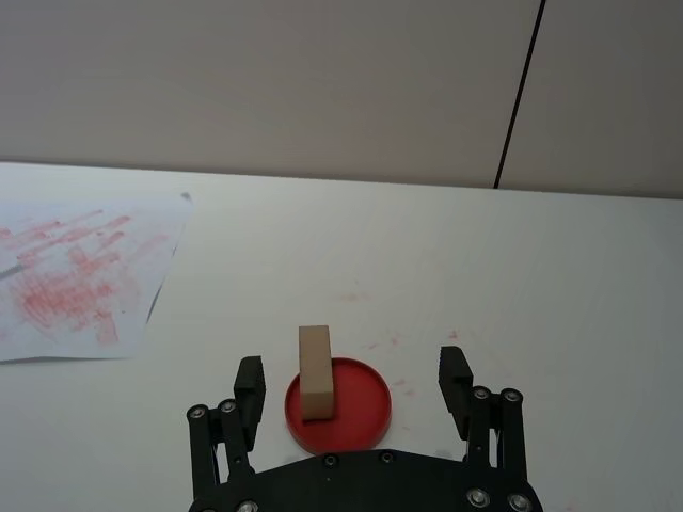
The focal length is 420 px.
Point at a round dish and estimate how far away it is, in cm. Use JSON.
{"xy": [368, 414], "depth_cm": 26.9}
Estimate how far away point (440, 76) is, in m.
0.390
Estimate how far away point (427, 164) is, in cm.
44.8
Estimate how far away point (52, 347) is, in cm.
30.6
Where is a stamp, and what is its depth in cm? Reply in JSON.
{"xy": [315, 371], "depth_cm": 26.0}
